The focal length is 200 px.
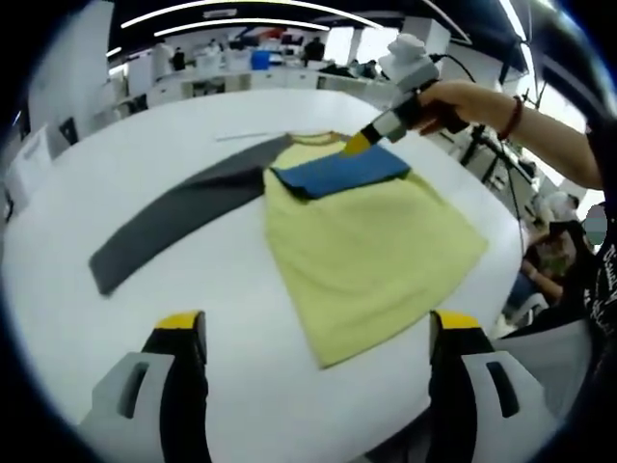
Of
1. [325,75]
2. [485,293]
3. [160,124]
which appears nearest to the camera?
[485,293]

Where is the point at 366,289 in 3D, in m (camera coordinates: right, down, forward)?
(0.054, 0.066, 0.207)

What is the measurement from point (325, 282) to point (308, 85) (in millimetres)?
2532

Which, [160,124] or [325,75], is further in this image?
[325,75]

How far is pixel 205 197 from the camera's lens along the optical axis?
10.36 inches

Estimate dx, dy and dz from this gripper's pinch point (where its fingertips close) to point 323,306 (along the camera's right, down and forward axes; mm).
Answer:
(10, 26, 64)

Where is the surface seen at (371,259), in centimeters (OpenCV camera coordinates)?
(6.6, 3.8, 23.5)

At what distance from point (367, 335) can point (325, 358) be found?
47 mm

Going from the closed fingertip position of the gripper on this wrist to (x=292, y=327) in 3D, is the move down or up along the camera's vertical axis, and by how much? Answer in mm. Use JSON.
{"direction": "down", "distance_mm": 40}

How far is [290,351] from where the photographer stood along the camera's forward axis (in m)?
0.15

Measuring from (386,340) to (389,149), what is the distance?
47.0cm

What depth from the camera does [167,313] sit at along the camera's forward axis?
0.490ft

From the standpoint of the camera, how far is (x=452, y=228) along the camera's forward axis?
308 millimetres

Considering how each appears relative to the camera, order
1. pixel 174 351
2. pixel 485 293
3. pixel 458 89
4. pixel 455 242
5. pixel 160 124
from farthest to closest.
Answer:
pixel 160 124 > pixel 455 242 > pixel 485 293 > pixel 458 89 > pixel 174 351

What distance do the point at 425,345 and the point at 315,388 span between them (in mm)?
121

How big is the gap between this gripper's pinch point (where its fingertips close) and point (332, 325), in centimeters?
6.8

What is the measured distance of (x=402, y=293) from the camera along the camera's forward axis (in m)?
0.21

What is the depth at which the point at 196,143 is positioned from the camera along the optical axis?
0.38m

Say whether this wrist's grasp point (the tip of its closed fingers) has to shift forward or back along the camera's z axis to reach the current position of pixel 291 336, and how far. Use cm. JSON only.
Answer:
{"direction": "forward", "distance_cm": 4.0}

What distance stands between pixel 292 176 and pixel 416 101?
8.50 inches

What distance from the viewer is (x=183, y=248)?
20.3 cm

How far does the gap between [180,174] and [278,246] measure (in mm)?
235

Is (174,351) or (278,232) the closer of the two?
(174,351)

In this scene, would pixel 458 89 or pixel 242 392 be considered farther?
pixel 458 89

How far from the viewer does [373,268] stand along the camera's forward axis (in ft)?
0.74

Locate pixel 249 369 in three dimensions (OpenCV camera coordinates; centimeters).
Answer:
(-5.6, 12.0, 13.6)

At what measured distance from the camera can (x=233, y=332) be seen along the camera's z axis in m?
0.16
